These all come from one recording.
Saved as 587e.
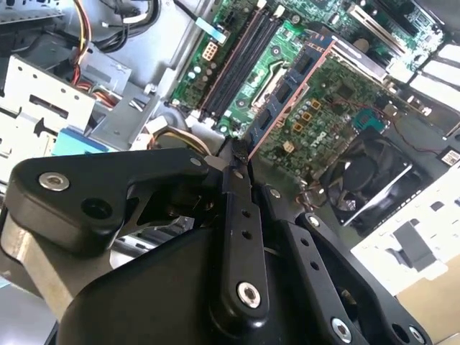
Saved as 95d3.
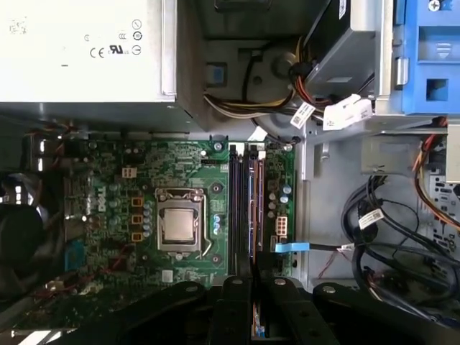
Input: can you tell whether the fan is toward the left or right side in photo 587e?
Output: Right
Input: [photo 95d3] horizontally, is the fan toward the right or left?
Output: Left
